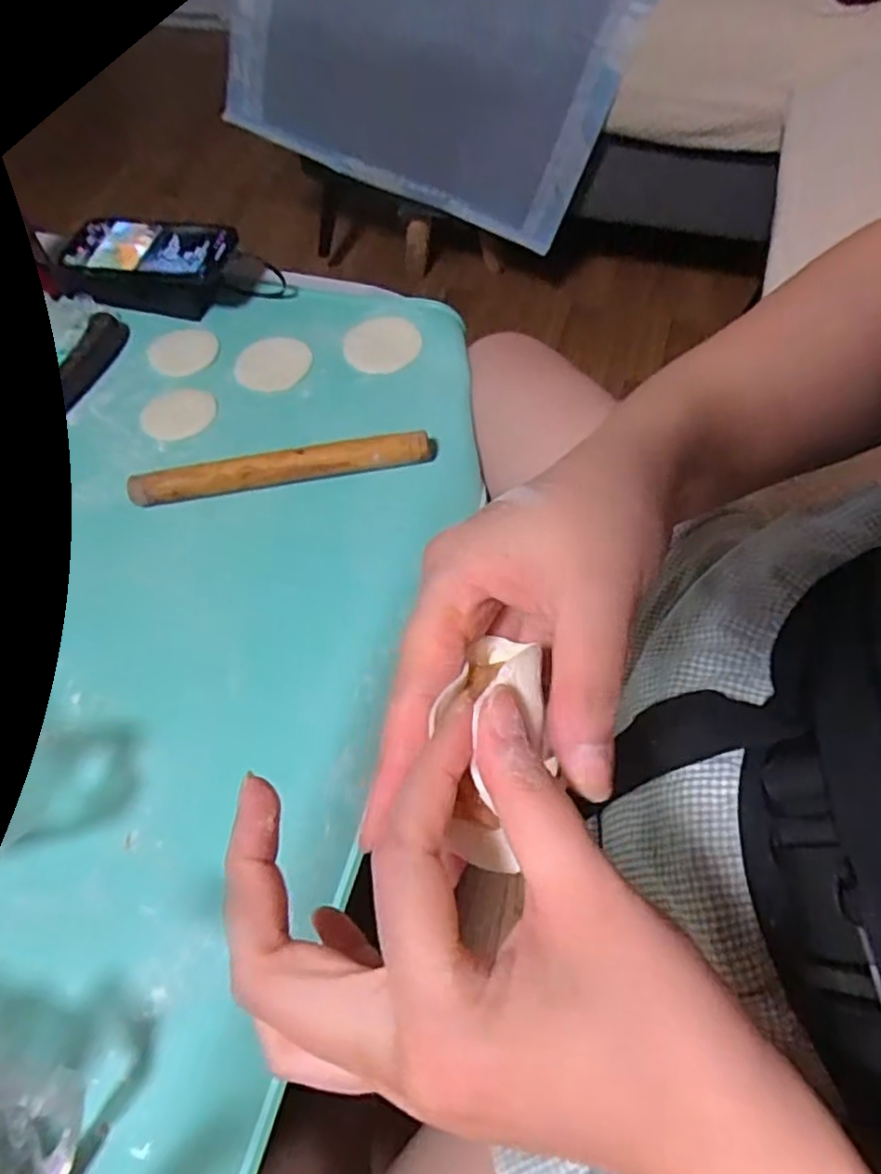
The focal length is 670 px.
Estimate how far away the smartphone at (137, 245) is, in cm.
63.9
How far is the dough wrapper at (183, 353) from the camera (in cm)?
64.9
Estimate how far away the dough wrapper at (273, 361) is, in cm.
63.3
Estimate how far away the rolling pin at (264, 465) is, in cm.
55.0
